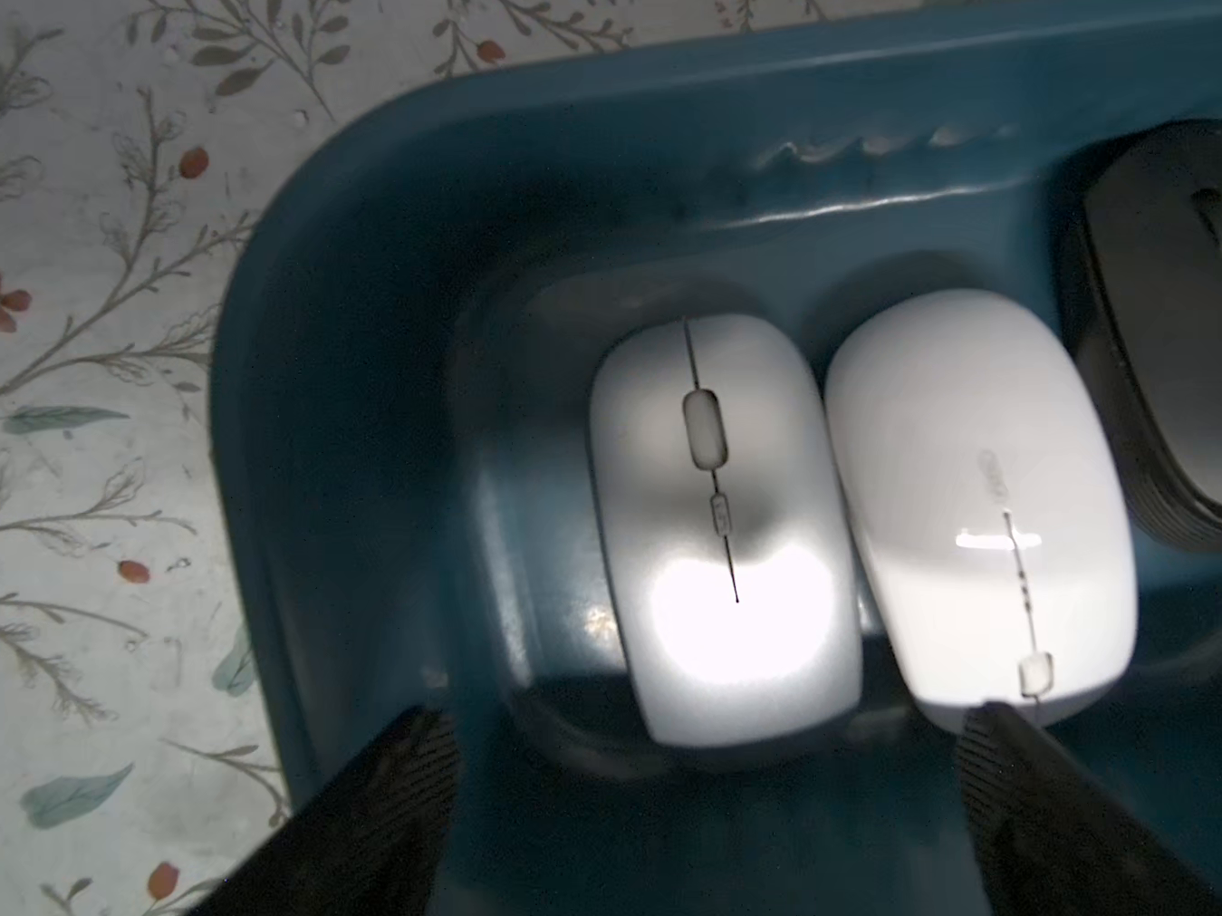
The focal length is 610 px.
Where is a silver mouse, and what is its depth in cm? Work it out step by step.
Pixel: (721, 505)
Endpoints: (685, 319), (763, 740)
Span in the image = √((763 - 685)² + (740 - 319)²) = 428 px
Real span ≈ 9.7 cm
Depth = focal length × real span / span in the image = 610 × 9.7 / 428 = 13.8 cm
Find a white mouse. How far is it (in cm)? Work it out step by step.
Pixel: (968, 437)
Endpoints: (857, 544), (1116, 475)
Span in the image = √((1116 - 857)² + (544 - 475)²) = 268 px
Real span ≈ 5.7 cm
Depth = focal length × real span / span in the image = 610 × 5.7 / 268 = 13.0 cm
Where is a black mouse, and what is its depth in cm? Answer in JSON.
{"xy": [1210, 304], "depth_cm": 13.4}
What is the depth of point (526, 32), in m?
0.146
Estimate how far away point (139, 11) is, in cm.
14.0
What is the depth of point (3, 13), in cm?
13.9
